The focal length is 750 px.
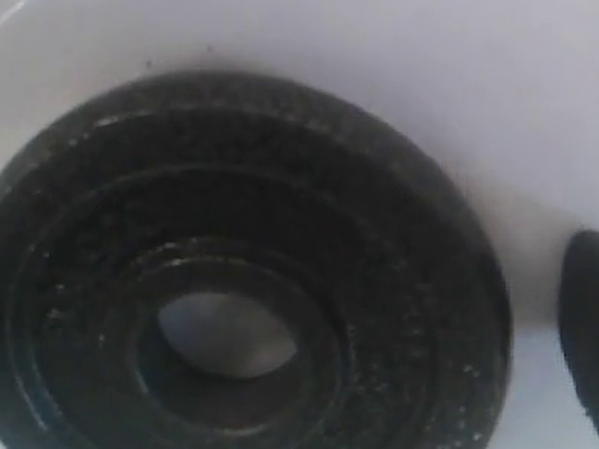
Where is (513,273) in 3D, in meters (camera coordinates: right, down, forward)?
(0.032, 0.007, 0.119)

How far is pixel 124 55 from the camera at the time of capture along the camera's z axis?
109mm

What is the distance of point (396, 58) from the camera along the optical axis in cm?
10.7

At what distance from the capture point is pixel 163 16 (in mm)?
106

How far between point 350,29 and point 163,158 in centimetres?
3.2

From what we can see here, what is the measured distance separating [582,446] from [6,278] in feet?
0.312

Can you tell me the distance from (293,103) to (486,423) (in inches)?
2.11

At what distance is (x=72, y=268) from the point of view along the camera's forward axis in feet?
0.347

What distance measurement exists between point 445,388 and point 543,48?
0.050m

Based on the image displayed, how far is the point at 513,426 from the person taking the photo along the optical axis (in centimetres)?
13.1

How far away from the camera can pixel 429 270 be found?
0.346 feet

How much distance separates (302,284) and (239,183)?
1.7 cm

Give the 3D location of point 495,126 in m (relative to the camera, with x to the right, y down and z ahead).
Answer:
(0.028, -0.014, 0.110)

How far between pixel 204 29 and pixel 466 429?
69 millimetres

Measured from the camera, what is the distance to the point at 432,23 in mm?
105

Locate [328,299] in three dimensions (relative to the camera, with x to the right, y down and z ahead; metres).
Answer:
(0.004, 0.010, 0.107)

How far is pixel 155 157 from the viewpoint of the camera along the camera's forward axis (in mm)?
99

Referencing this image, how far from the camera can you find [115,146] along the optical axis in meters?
0.099
